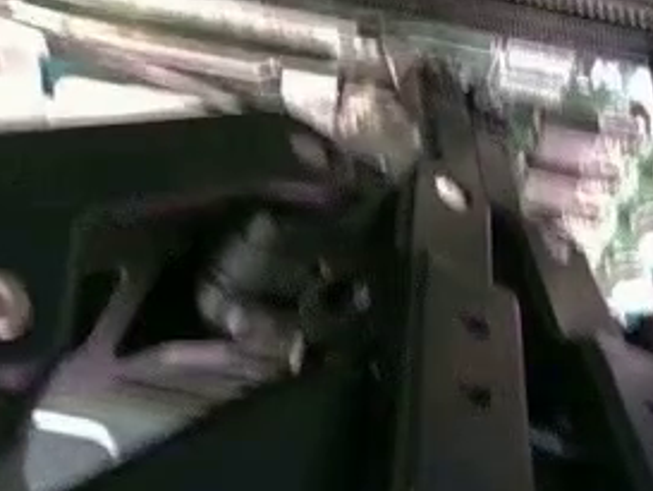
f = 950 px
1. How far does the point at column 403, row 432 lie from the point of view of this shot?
The point at column 403, row 432 sits 7.4 centimetres from the camera.
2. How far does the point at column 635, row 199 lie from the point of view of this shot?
The point at column 635, row 199 sits 17.3 centimetres from the camera.
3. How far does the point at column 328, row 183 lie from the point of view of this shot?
The point at column 328, row 183 sits 10.8 centimetres from the camera.
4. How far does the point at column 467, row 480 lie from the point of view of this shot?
The point at column 467, row 480 sits 7.1 centimetres from the camera.
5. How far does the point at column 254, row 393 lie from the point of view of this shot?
The point at column 254, row 393 sits 8.3 centimetres from the camera.
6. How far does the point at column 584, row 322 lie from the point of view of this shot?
The point at column 584, row 322 sits 10.8 centimetres from the camera.
